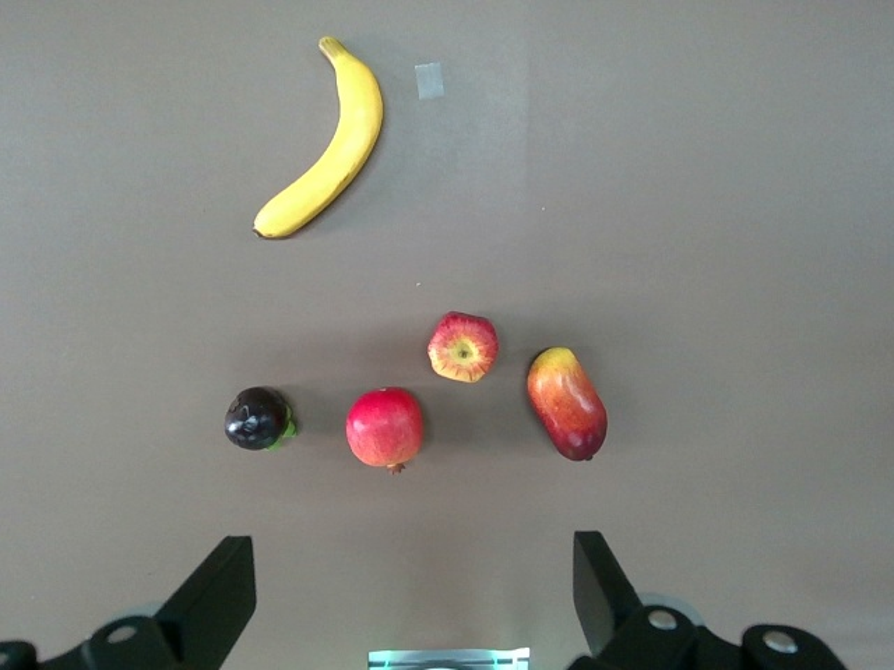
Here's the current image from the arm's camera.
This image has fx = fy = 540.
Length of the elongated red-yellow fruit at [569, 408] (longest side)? 11.2 cm
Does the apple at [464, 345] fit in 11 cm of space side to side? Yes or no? Yes
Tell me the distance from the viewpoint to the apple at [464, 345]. 50.2 cm
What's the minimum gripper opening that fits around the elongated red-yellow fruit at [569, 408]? 5.8 cm
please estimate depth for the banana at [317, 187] 49.1 cm
